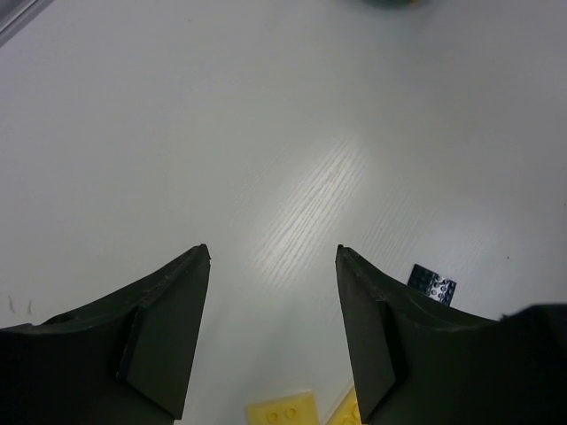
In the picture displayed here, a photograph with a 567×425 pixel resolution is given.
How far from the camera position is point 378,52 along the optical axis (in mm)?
424

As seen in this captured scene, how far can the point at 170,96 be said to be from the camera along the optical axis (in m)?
0.390

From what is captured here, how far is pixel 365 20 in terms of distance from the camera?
434 millimetres

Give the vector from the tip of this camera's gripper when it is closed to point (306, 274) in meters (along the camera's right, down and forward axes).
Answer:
(0.026, 0.044, 0.203)

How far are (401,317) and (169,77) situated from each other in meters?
0.402

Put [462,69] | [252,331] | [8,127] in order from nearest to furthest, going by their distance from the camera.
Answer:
[252,331] → [8,127] → [462,69]

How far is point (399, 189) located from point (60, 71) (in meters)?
0.402

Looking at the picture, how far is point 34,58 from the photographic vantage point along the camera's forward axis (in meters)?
0.390

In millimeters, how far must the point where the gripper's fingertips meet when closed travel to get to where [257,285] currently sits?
205

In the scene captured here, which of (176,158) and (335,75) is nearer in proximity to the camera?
(176,158)

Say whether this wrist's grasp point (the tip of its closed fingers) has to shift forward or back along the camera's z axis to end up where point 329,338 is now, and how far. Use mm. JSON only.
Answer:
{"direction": "forward", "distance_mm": 189}

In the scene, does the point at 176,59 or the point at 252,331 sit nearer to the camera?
the point at 252,331

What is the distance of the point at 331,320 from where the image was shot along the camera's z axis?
343mm

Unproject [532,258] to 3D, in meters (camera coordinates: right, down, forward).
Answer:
(0.267, 0.049, 0.373)

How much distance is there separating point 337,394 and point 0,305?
32.9cm

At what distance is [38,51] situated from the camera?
0.393 meters

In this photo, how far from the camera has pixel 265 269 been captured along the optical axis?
35.1 centimetres

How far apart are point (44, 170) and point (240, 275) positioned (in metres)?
0.233

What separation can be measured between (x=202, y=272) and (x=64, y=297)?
264 mm

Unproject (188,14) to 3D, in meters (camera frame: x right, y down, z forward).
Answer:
(-0.120, -0.242, 0.419)

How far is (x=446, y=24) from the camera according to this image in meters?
0.442

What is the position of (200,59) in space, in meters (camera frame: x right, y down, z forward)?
(-0.101, -0.180, 0.405)

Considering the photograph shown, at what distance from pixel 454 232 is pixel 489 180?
0.078 m

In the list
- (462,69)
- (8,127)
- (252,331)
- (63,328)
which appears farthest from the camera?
(462,69)

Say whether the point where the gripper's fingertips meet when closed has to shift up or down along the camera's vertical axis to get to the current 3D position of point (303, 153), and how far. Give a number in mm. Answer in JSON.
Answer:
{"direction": "up", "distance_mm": 84}

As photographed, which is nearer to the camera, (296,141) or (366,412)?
(366,412)

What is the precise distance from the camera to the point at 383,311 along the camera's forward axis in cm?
8.2
